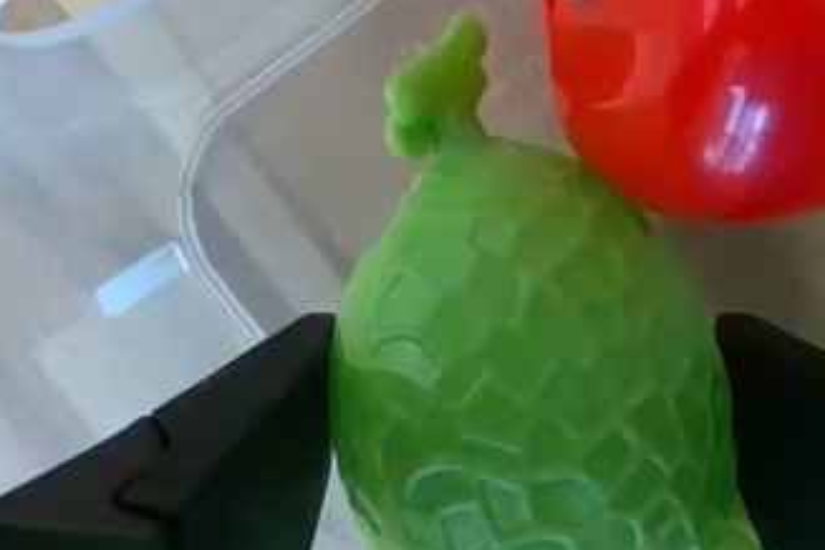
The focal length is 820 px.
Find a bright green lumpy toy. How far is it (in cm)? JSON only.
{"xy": [531, 397], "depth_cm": 8.4}
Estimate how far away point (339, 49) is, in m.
0.130
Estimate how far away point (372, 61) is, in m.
0.130
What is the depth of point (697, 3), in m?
0.080
